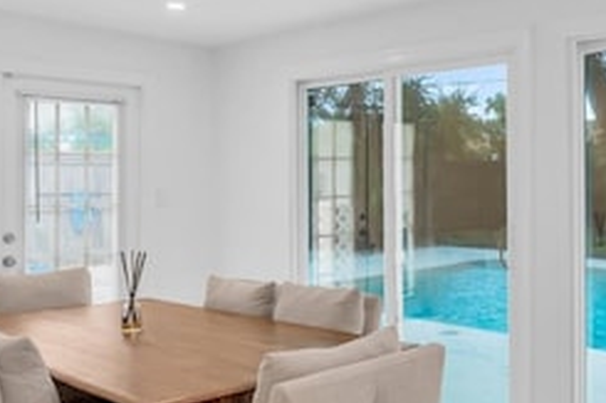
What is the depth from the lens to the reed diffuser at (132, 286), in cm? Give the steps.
Opposite edges: (134, 249), (134, 334)
Physical size across the line of sight: about 34.9 cm
Apparent size = 334 - 249 = 85 px
Focal length: about 770 px
Distance from the camera = focal length * physical size / apparent size = 770 * 34.9 / 85 = 316.2 cm
